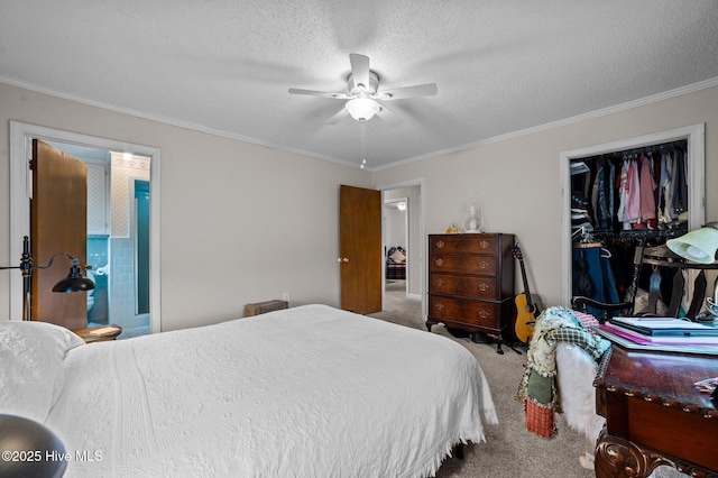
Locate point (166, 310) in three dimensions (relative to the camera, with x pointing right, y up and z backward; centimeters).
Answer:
(-193, -72, -300)

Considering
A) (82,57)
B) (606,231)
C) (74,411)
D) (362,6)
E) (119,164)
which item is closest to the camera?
(74,411)

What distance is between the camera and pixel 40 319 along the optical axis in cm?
253

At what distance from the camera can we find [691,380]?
0.77 meters

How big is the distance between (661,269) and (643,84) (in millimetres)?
1734

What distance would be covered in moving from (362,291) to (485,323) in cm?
198

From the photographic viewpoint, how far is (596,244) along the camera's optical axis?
10.3 ft

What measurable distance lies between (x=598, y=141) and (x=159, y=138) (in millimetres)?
4339

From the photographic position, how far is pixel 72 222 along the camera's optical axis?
297 centimetres

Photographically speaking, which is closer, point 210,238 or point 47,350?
point 47,350

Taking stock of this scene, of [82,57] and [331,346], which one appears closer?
[331,346]

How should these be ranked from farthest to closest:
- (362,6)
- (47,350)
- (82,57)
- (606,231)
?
(606,231)
(82,57)
(362,6)
(47,350)

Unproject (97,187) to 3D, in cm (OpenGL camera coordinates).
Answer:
(-381, 74, -434)

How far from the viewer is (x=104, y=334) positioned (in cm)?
233

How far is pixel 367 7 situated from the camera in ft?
5.22

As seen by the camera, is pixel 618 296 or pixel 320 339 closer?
pixel 320 339

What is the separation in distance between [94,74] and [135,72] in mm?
318

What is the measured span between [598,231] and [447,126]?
206 centimetres

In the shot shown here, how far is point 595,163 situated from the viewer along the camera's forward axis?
3355mm

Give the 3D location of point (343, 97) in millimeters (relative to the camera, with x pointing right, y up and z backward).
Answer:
(-109, 1019, -2145)

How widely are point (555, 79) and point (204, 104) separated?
296cm

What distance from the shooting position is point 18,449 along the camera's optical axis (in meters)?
0.23

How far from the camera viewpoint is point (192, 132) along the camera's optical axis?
3.22 m
